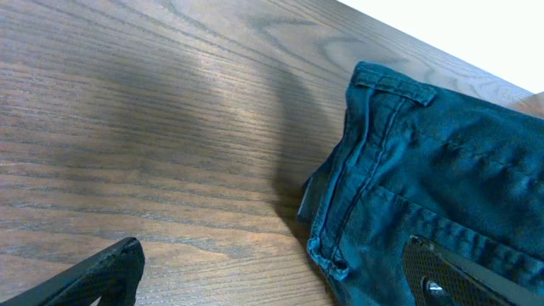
From fingertips to the garment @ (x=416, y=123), what's the distance? Use a full sentence.
Distance from the claw tips to the garment is estimated at 15.7 centimetres.

